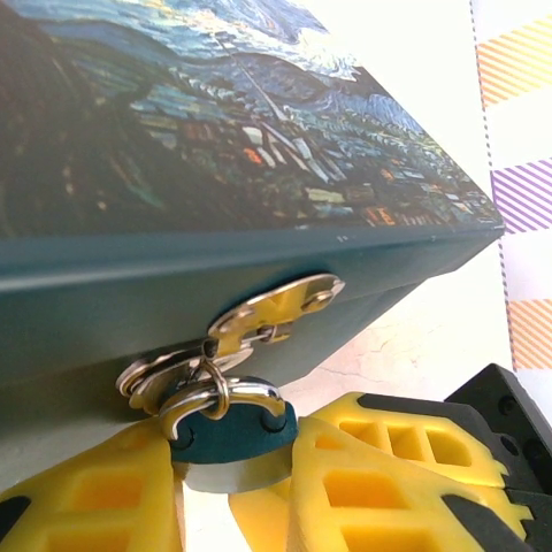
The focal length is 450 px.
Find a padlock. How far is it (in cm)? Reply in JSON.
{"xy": [235, 453], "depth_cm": 7.6}
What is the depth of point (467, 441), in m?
0.12
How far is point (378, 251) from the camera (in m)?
0.07
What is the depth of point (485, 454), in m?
0.12
